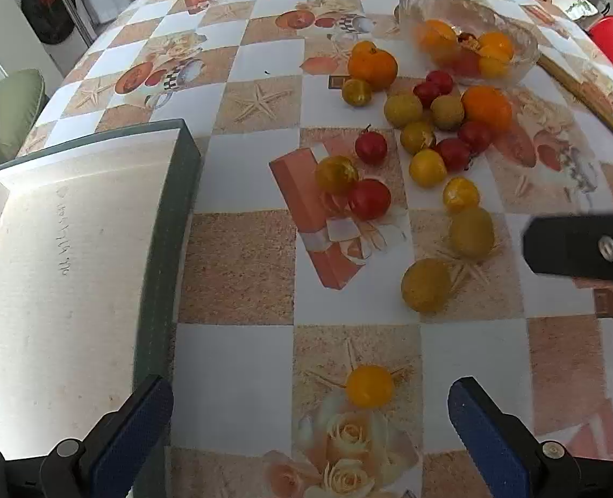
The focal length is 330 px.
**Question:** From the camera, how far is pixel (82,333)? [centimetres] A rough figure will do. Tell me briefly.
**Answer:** It's roughly 16cm from the lens.

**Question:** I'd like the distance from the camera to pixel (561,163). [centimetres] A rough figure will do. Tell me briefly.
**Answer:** I'd estimate 20cm.

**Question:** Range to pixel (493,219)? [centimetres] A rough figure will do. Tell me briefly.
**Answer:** Maybe 18cm.

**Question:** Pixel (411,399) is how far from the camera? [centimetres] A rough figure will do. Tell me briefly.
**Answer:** Estimated at 14cm.

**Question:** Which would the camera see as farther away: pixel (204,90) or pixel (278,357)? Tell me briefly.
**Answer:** That would be pixel (204,90).

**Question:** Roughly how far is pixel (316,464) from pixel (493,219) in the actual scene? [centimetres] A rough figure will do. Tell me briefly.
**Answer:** They're about 17cm apart.

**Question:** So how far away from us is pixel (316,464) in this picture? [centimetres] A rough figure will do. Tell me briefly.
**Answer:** The depth is 13cm.

